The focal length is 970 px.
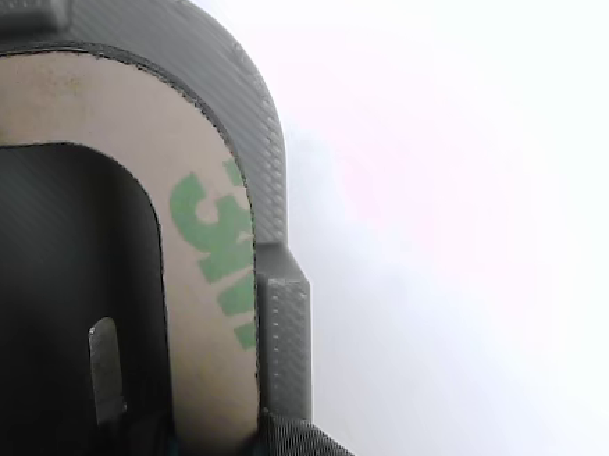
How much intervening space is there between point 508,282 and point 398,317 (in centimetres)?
2.7

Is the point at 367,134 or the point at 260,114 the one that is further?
the point at 367,134

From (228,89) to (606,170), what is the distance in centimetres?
10.9

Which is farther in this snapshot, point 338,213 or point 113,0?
point 338,213

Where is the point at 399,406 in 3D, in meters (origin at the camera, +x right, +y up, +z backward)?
(0.022, -0.042, -0.221)

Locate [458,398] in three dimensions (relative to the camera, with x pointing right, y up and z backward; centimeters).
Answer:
(3.7, -4.0, -22.3)

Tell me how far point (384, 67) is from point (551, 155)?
44mm

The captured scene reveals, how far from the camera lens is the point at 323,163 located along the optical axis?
0.680 ft

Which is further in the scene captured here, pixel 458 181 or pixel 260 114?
pixel 458 181

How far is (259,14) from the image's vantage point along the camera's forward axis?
0.653 feet

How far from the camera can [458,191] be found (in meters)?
0.213

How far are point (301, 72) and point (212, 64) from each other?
0.058 metres

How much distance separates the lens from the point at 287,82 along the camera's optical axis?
20.3 cm

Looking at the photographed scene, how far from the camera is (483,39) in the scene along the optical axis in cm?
20.7

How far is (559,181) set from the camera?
0.216 m

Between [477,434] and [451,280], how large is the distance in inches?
1.58

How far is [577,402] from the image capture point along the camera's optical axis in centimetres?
22.8

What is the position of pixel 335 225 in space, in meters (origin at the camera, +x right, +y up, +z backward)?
(0.007, 0.000, -0.210)

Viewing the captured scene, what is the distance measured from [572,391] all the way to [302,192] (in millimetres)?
85

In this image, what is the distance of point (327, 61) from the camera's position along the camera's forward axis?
0.203 metres

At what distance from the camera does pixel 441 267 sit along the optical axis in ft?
0.708
